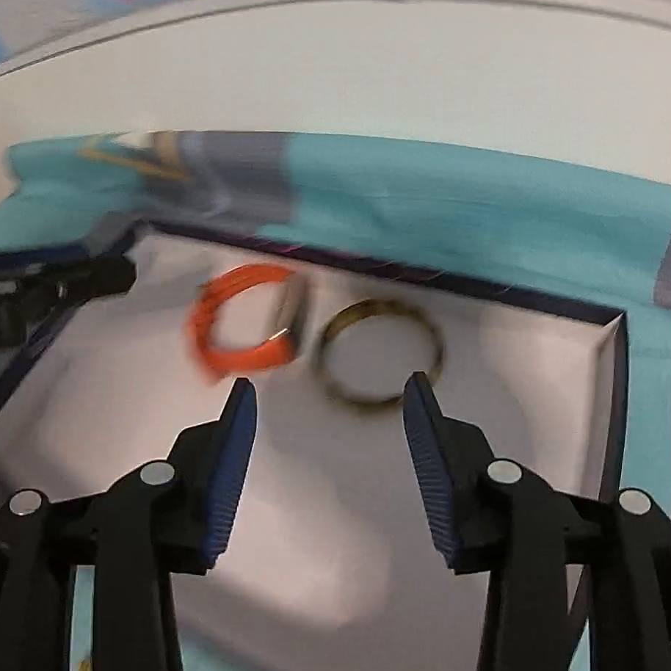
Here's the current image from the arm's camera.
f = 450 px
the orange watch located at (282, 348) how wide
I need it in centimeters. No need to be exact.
6
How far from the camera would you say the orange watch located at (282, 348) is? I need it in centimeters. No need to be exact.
21
